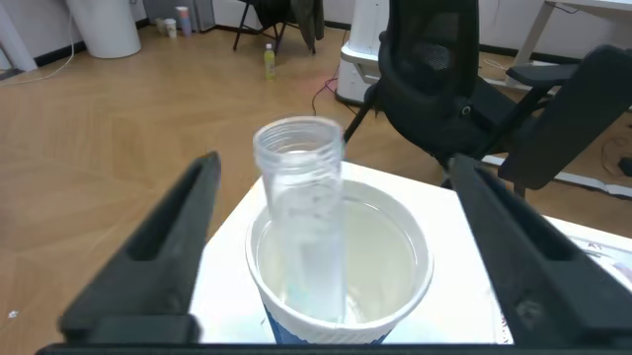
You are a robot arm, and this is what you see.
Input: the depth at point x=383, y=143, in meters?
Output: 1.569 meters
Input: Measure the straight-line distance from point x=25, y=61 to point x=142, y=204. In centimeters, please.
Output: 161.9 centimeters
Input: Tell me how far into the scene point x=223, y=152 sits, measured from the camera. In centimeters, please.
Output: 146.7 centimeters
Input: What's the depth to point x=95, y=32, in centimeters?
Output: 207.2 centimeters
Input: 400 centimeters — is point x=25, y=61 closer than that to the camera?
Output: yes
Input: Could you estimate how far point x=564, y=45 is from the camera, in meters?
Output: 2.424 meters
